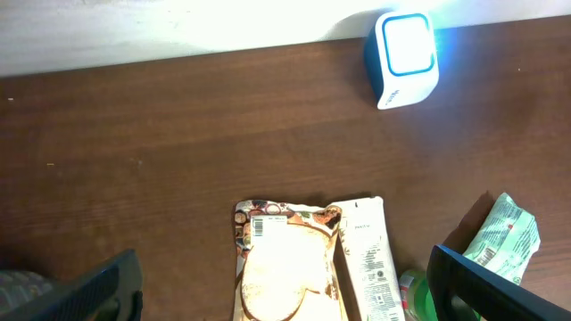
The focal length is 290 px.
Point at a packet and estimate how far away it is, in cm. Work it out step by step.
Pixel: (286, 290)
Opposite edges: (237, 260), (332, 260)
Apparent size = 332 - 237 = 95 px
Actual size ~ 12.8 cm
Depth = focal length * actual size / apparent size = 290 * 12.8 / 95 = 39.1 cm
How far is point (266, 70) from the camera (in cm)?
48.1
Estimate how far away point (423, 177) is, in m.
0.450
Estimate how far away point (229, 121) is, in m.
0.454
